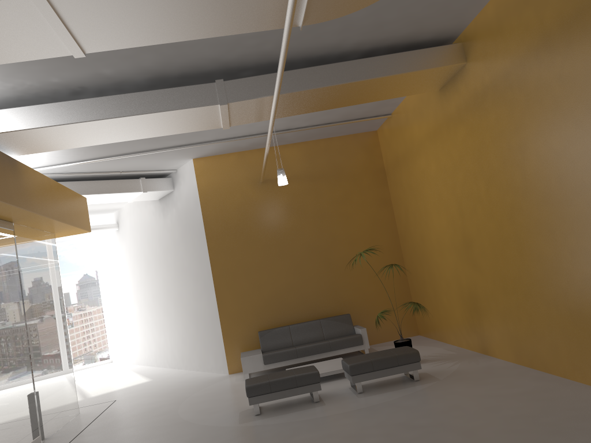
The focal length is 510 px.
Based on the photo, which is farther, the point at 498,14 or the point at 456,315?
the point at 456,315

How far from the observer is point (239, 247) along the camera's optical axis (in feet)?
34.9

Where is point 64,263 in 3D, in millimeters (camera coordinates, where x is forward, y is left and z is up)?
(16465, 7417, -1346)

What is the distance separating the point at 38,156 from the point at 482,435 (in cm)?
794

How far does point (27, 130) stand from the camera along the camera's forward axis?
6.20m

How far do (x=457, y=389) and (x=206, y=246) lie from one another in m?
5.99

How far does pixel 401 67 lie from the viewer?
6763 mm

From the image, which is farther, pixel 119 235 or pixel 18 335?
pixel 119 235

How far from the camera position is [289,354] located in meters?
9.40

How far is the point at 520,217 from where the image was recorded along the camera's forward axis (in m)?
6.23

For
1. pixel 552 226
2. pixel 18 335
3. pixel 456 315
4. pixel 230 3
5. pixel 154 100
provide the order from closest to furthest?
pixel 230 3, pixel 552 226, pixel 154 100, pixel 18 335, pixel 456 315

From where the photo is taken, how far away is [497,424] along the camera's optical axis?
4.83m

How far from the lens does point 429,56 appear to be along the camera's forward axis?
22.4 feet

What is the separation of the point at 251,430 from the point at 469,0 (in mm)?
5705

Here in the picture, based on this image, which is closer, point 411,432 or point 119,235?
point 411,432

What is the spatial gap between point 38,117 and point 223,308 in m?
5.46

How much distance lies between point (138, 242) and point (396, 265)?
8038 millimetres

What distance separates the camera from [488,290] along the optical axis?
737cm

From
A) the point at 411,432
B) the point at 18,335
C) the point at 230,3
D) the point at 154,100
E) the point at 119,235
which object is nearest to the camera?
the point at 230,3

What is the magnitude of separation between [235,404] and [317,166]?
5351 millimetres

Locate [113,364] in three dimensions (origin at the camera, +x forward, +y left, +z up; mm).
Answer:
(15970, 5682, -4475)

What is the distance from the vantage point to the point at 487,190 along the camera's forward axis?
690cm

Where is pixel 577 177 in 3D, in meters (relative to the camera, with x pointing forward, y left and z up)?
(5.10, -2.81, 0.43)
